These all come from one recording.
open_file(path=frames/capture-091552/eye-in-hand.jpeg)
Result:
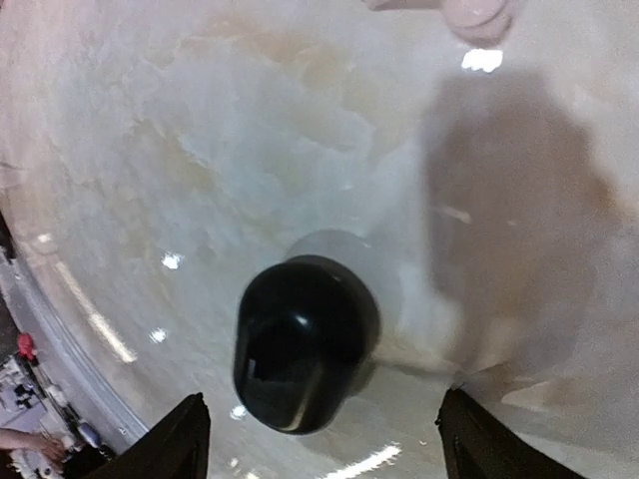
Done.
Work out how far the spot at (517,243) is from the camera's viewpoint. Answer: approx. 7.2cm
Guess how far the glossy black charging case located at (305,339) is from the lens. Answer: approx. 8.2cm
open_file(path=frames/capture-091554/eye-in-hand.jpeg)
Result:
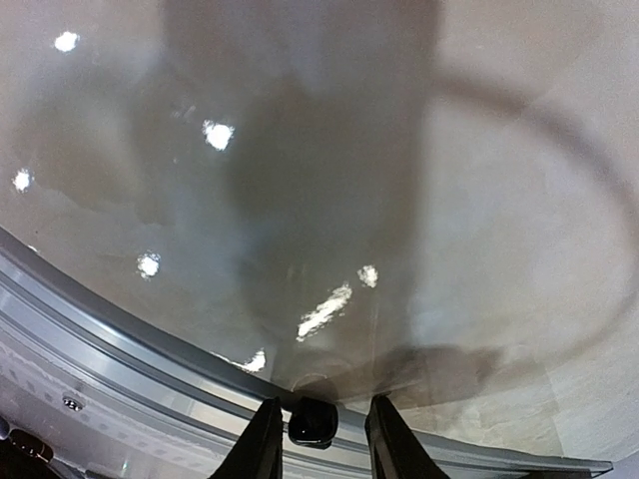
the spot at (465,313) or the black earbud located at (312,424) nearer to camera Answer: the spot at (465,313)
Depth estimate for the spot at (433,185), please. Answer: approx. 5.0cm
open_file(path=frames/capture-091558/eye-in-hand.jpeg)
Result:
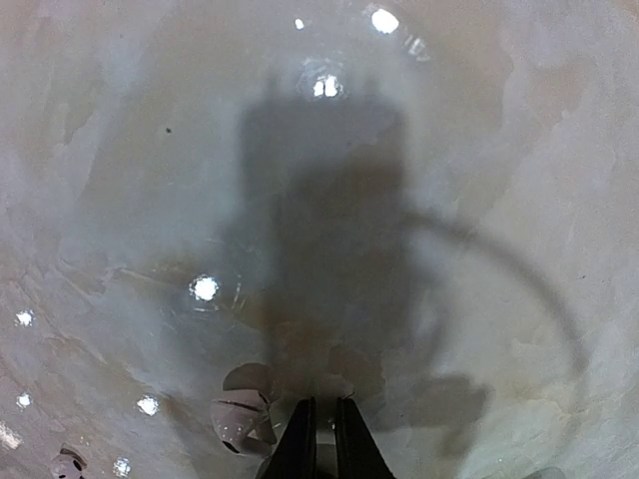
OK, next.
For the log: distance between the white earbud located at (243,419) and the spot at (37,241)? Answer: approx. 8.2cm
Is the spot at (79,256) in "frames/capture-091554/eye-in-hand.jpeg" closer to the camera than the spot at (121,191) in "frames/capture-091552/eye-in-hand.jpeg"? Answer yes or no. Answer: yes
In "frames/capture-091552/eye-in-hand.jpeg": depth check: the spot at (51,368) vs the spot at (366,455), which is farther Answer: the spot at (51,368)
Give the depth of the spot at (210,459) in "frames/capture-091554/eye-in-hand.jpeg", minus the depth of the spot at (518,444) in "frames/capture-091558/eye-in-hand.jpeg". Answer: 4.2cm
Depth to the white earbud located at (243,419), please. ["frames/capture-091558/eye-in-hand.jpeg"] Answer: approx. 8.5cm
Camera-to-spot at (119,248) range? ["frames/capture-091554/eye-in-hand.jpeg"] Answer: approx. 6.0cm
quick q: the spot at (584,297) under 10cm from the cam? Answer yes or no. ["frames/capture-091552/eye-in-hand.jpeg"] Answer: yes
